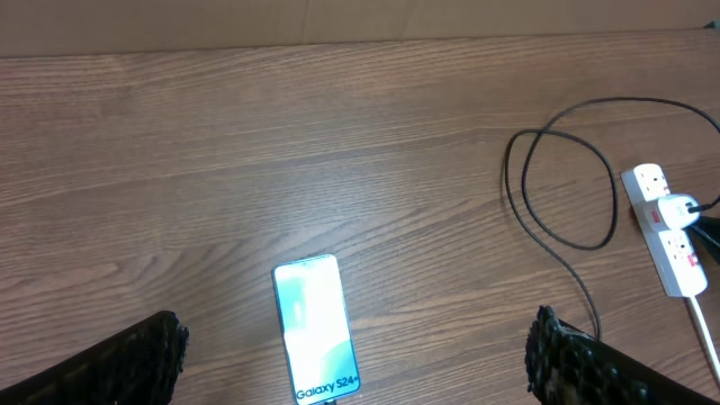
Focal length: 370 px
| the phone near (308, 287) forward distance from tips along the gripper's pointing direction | 10.7 inches. |
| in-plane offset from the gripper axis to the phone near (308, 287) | Left by 2.4 inches; down by 8.1 inches. |
